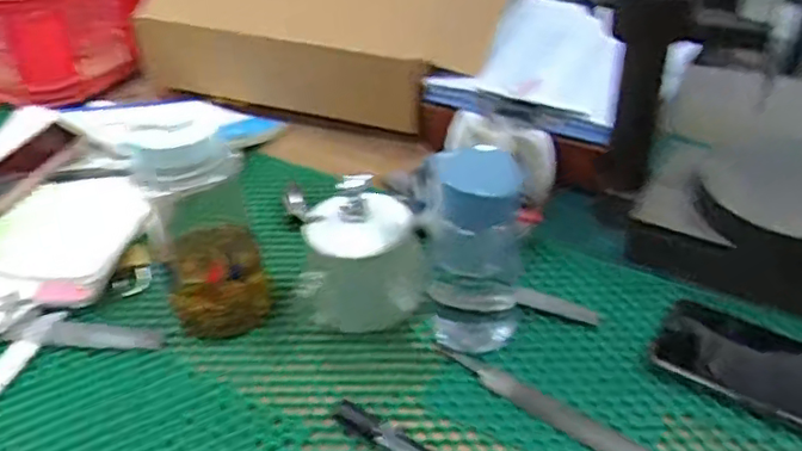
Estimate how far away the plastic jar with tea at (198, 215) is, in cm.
53.3
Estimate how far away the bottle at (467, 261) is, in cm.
52.6
